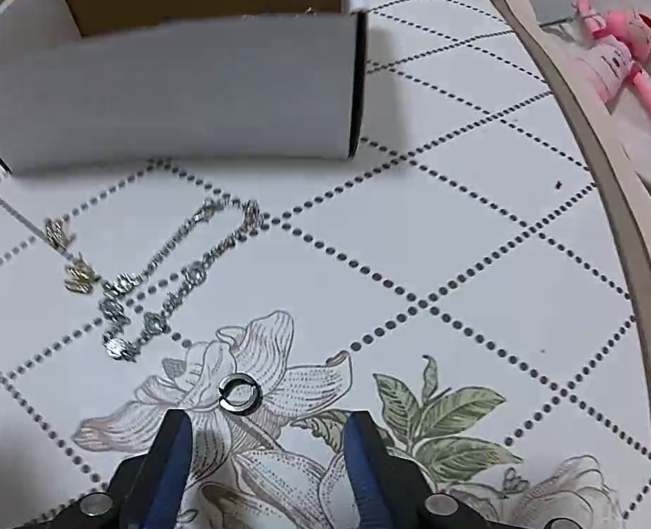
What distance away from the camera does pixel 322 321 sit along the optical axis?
146 mm

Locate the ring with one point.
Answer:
[240,392]

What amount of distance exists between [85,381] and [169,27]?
0.412 ft

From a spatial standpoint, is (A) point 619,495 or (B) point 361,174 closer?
(A) point 619,495

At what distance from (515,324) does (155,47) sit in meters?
0.159

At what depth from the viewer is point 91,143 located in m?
0.167

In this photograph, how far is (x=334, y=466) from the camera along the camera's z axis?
0.405 feet

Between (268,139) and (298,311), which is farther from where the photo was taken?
(268,139)

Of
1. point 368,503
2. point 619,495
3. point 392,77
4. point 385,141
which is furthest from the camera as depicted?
point 392,77

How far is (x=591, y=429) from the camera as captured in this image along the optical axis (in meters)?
0.129

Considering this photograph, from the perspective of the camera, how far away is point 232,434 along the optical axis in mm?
127

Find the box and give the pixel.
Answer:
(186,87)

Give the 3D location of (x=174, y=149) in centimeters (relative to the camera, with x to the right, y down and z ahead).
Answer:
(-6.3, -5.1, 17.4)

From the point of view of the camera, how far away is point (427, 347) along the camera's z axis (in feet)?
0.469

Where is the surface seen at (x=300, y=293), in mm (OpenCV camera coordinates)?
(-9, 10, 151)

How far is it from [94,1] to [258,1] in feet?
0.335

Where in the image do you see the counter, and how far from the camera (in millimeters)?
(481, 256), 161 millimeters

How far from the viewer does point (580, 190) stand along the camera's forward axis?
0.180 metres

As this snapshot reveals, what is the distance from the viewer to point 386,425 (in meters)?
0.130

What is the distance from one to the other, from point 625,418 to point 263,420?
138 mm
